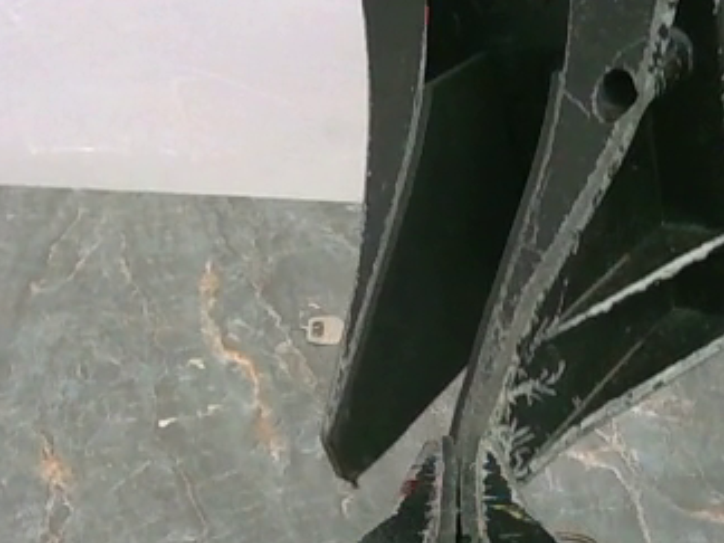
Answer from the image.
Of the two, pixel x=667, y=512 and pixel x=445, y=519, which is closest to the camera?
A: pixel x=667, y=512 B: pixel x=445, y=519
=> B
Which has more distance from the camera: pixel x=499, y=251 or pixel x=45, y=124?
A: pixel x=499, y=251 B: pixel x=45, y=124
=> B
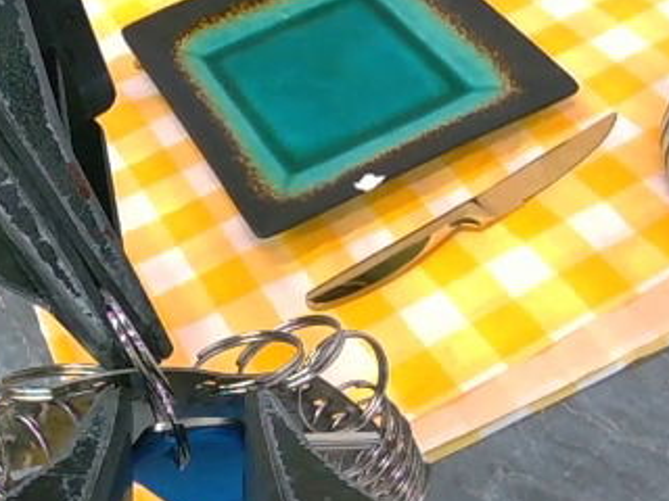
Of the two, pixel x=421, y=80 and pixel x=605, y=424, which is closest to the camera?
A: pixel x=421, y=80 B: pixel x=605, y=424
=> B
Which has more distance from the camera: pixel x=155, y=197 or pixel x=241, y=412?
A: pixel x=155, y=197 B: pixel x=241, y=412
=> A
